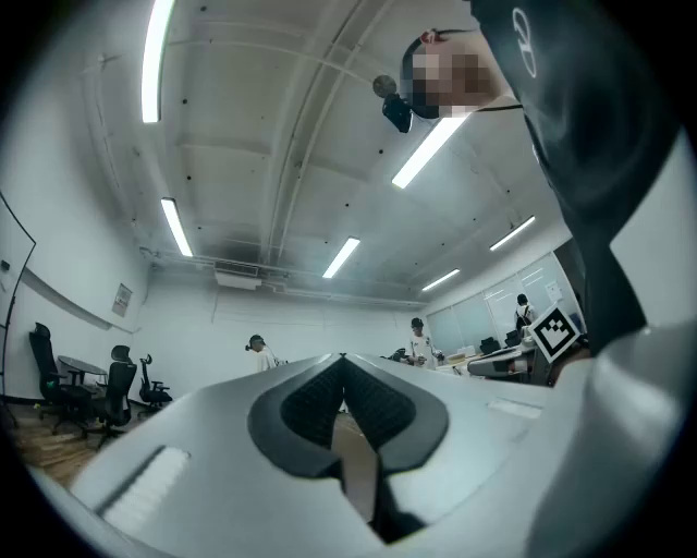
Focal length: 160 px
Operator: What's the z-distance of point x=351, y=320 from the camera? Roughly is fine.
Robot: Roughly 175 in from the viewpoint.
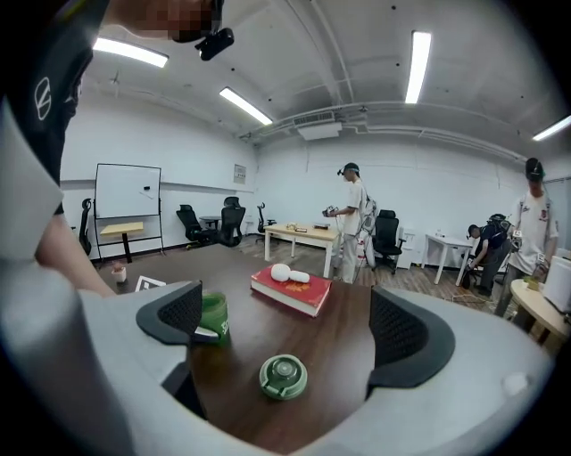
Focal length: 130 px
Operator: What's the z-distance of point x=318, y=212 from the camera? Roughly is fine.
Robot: Roughly 132 in from the viewpoint.
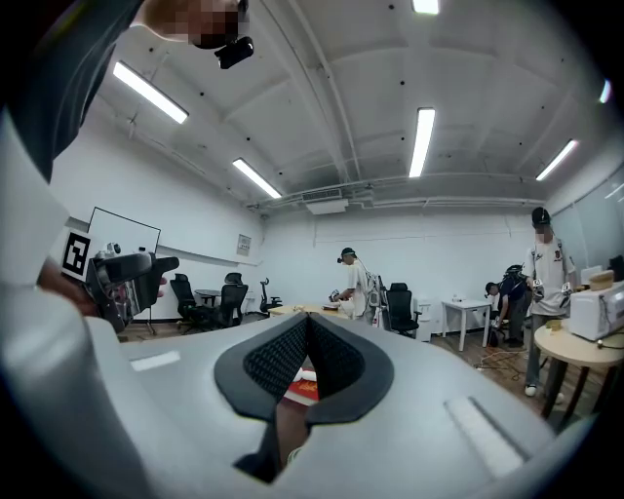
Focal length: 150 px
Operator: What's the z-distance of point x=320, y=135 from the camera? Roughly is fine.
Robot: Roughly 87 in from the viewpoint.
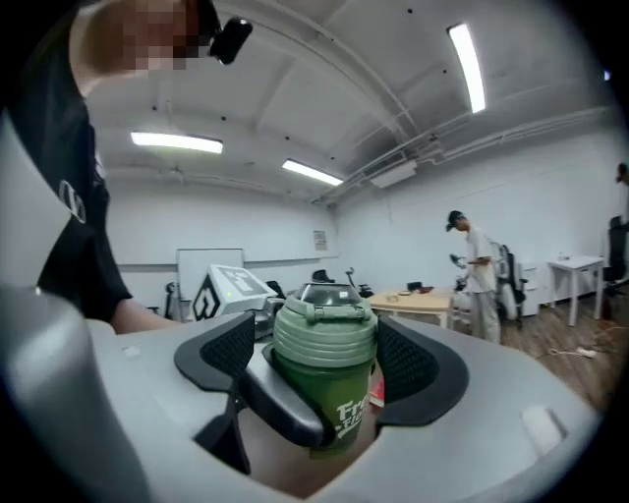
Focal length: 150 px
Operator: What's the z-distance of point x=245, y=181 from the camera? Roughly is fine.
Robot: Roughly 109 in from the viewpoint.
